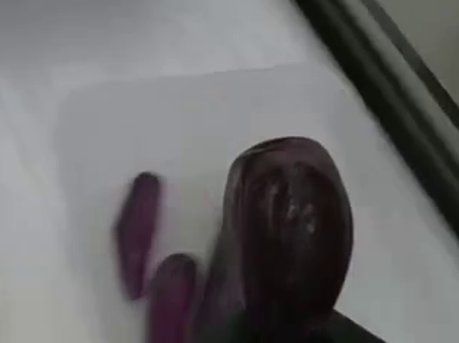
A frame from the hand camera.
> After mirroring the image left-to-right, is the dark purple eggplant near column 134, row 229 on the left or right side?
right
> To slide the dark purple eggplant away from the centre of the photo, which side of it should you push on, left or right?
right
